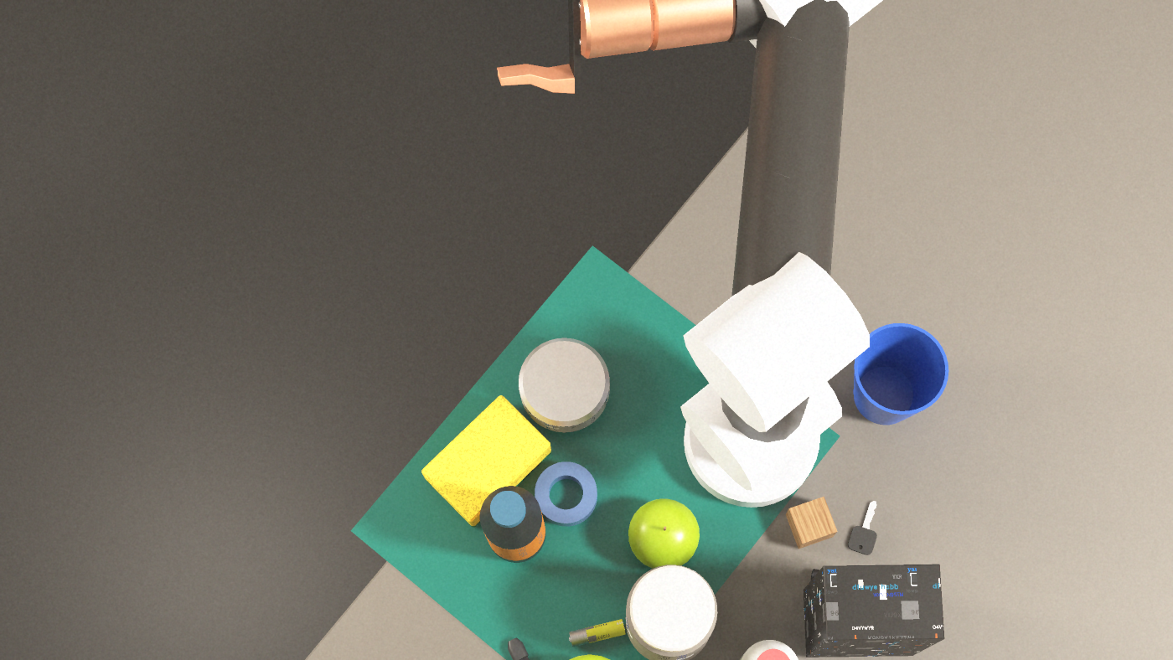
The cube at column 811, row 523 lies at roughly 1.63 metres from the camera.
The can at column 564, row 384 appears at a camera distance of 1.66 metres.
From the lens, the bottle at column 513, row 523 is about 1.52 metres away.
The depth of point column 97, row 177 exceeds that of the sponge at column 486, row 458 by 1.01 metres.
Along the optical axis, point column 459, row 396 is offset behind point column 1139, row 42 by 0.78 metres.
A straight line from the can at column 564, row 384 to the bottle at column 513, row 523 would be 0.19 metres long.
